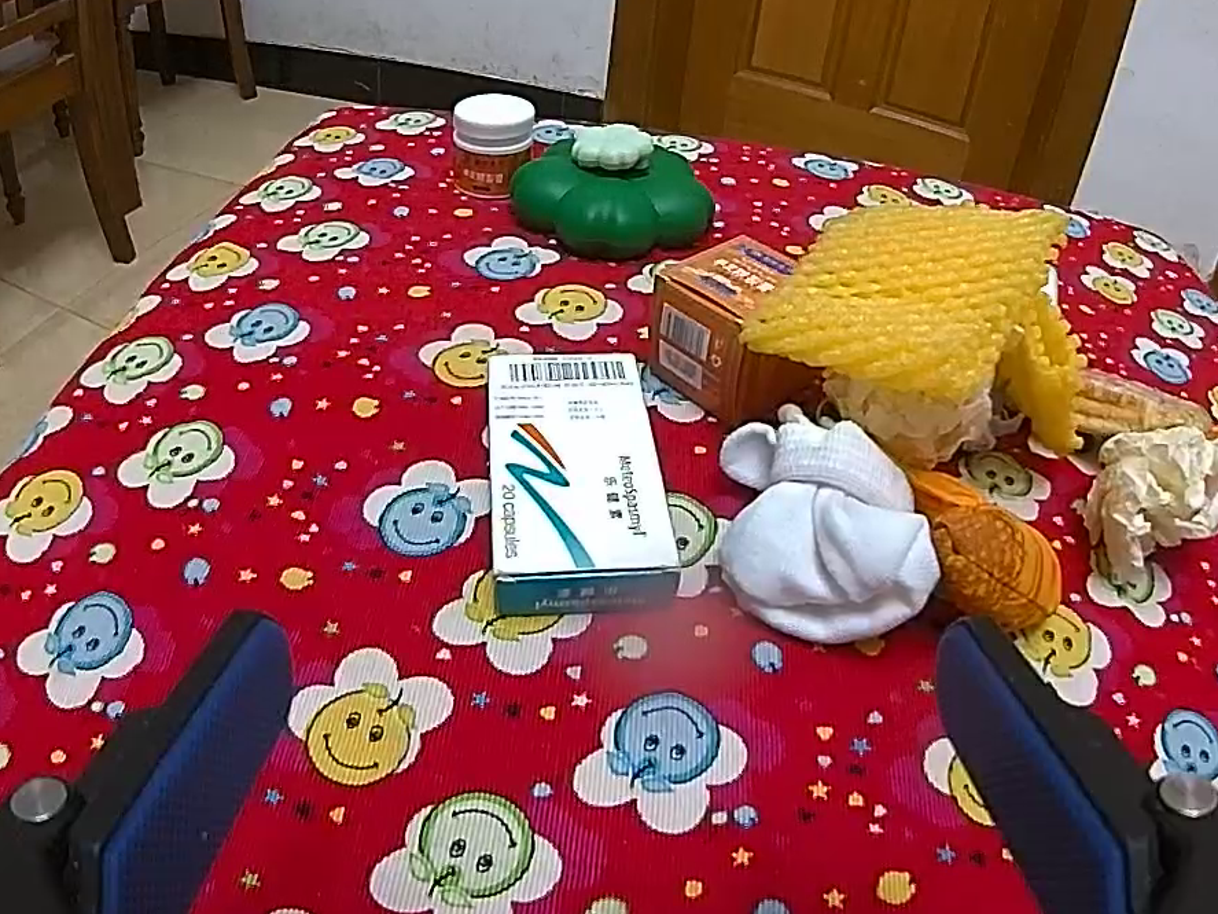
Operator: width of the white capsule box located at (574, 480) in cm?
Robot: 4.8 cm
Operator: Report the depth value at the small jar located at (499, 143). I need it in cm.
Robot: 39.4 cm
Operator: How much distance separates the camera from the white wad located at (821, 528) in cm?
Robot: 21.2 cm
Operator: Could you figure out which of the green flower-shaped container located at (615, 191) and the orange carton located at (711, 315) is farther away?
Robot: the green flower-shaped container
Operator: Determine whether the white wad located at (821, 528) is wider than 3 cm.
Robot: yes
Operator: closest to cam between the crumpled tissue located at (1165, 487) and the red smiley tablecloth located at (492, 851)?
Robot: the red smiley tablecloth
